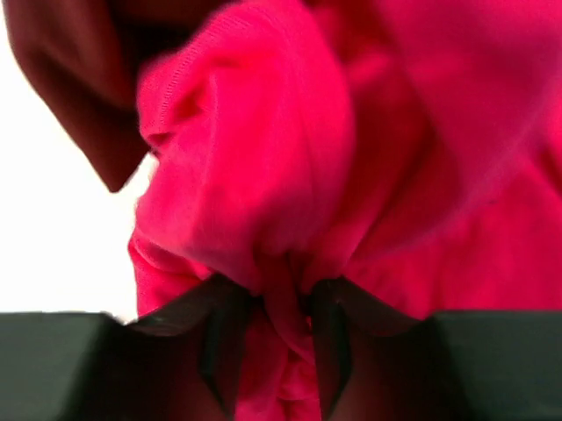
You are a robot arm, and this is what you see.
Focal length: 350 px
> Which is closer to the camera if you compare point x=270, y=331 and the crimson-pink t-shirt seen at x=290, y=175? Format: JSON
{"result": "crimson-pink t-shirt seen at x=290, y=175"}
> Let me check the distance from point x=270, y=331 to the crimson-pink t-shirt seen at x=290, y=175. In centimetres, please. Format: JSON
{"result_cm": 6.0}
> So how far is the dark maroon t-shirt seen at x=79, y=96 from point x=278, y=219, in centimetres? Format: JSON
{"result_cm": 6.2}
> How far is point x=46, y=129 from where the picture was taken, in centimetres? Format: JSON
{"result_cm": 17.7}
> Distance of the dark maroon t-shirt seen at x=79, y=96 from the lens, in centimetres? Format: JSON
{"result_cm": 9.0}
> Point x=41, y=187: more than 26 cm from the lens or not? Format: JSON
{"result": false}
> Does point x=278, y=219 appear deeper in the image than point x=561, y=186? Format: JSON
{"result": false}
